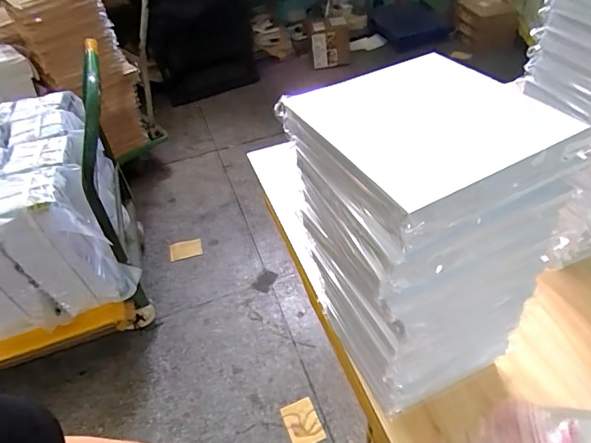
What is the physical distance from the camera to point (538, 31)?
0.518 metres

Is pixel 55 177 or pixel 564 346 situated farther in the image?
pixel 55 177

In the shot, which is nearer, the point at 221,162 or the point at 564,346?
the point at 564,346

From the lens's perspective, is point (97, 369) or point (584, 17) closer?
point (584, 17)

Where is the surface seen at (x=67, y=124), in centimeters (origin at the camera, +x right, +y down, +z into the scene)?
(-70.3, -30.0, 135.6)

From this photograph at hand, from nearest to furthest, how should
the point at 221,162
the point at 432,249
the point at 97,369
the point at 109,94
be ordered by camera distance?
the point at 432,249, the point at 97,369, the point at 109,94, the point at 221,162

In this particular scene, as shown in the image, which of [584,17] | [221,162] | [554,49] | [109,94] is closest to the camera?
[584,17]

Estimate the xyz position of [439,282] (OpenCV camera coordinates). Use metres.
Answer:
(0.102, 0.043, 0.308)

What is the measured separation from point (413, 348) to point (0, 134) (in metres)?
1.423

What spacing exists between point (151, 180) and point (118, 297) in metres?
1.024

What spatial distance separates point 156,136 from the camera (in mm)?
2141

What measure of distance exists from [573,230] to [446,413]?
27.9cm

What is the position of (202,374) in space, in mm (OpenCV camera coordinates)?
(-303, 497, 1424)

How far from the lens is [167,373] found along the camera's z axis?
1422 mm

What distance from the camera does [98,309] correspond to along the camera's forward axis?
1.315 metres

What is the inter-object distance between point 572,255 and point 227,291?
1.244m

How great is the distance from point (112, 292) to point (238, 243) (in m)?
0.597

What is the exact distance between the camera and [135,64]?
1.859 metres

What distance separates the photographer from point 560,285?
0.568m

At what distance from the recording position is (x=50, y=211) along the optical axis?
105.1cm

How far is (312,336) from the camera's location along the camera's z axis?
149.6cm

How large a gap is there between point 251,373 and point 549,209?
1.253 m

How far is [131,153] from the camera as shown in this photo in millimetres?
2069
